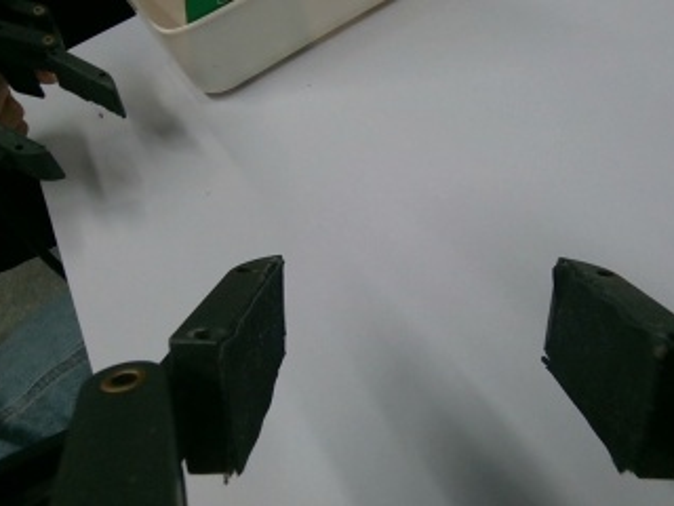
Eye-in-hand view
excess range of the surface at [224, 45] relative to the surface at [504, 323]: 5 in
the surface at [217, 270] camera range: 8 in
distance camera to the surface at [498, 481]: 5 in
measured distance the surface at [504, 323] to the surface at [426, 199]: 3 in
